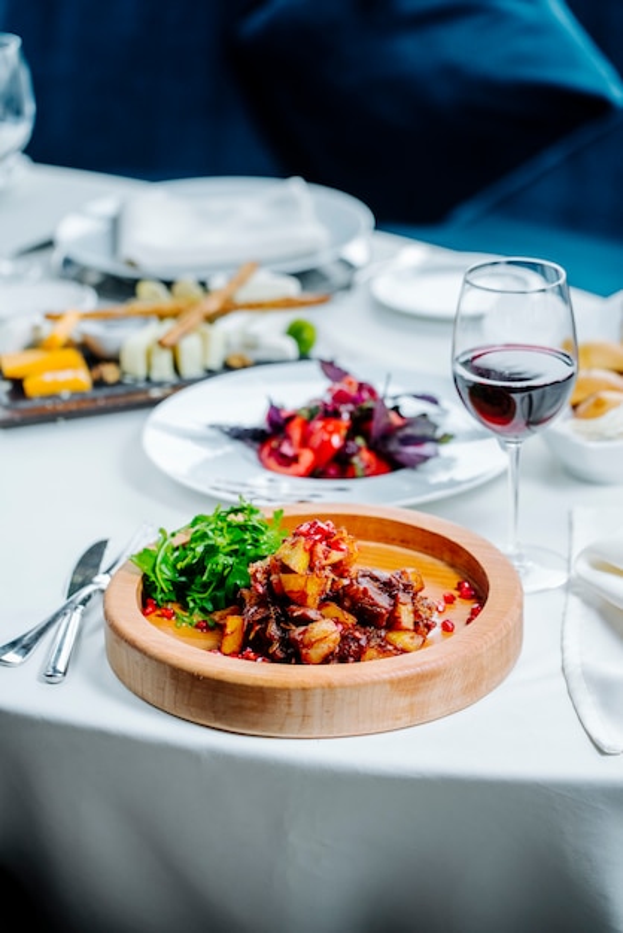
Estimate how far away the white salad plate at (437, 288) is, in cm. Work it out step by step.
Edge pixels: (370, 293), (490, 256)
Physical size ≈ 11.8 cm
Apparent size = √((490 − 370)² + (293 − 256)²) = 126 px
Focal length ≈ 2080 px
Depth = focal length × physical size ÷ apparent size = 2080 × 11.8 ÷ 126 = 194.8 cm
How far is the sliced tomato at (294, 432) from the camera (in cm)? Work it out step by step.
Edge pixels: (300, 414), (294, 449)
Physical size ≈ 2.6 cm
Apparent size = √((300 − 294)² + (449 − 414)²) = 36 px
Depth = focal length × physical size ÷ apparent size = 2080 × 2.6 ÷ 36 = 150.2 cm
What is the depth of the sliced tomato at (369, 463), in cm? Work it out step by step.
Edge pixels: (349, 468), (391, 468)
Physical size ≈ 3.1 cm
Apparent size = 391 − 349 = 42 px
Depth = focal length × physical size ÷ apparent size = 2080 × 3.1 ÷ 42 = 153.5 cm
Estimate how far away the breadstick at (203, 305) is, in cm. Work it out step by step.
Edge pixels: (160, 345), (257, 267)
Physical size ≈ 10.9 cm
Apparent size = √((257 − 160)² + (345 − 267)²) = 124 px
Depth = focal length × physical size ÷ apparent size = 2080 × 10.9 ÷ 124 = 182.8 cm
